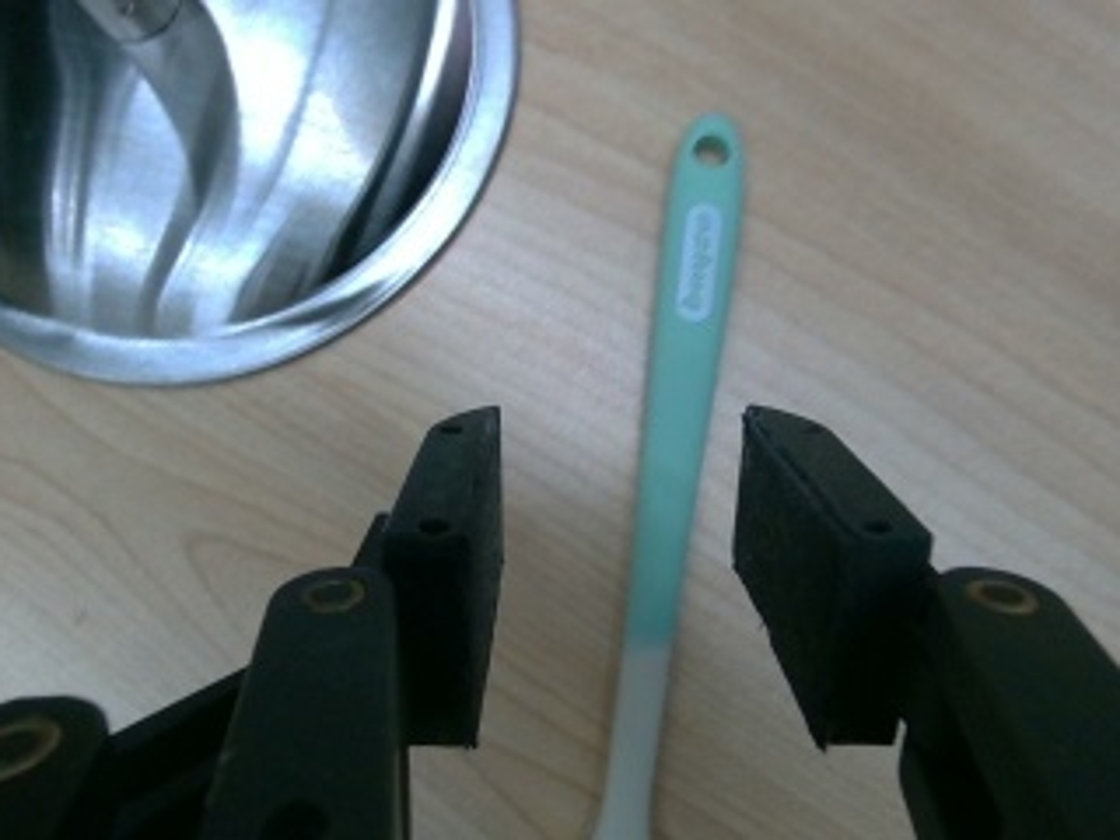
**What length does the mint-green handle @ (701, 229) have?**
close to 11.0 centimetres

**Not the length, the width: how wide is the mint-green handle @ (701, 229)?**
Somewhere near 1.3 centimetres.

